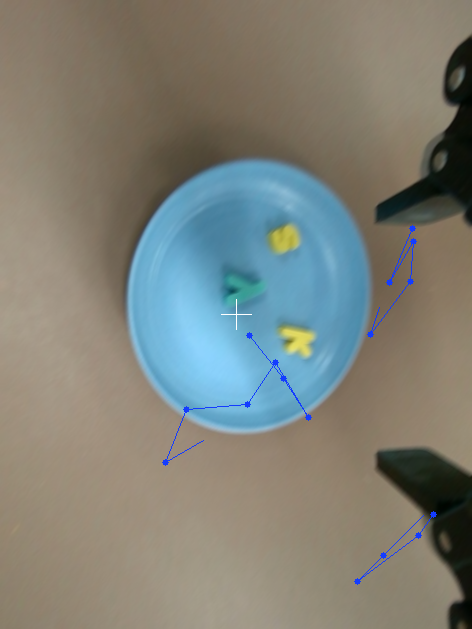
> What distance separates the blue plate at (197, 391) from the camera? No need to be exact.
11 in
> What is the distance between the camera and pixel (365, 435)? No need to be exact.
15 in
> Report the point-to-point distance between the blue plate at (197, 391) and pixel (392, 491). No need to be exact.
10 in
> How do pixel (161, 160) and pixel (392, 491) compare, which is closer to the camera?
pixel (161, 160)
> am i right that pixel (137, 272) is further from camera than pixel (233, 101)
no
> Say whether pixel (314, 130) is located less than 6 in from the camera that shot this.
no
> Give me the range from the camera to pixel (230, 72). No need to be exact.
11 in
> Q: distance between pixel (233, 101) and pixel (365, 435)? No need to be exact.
12 in
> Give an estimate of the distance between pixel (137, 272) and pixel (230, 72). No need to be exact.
7 in
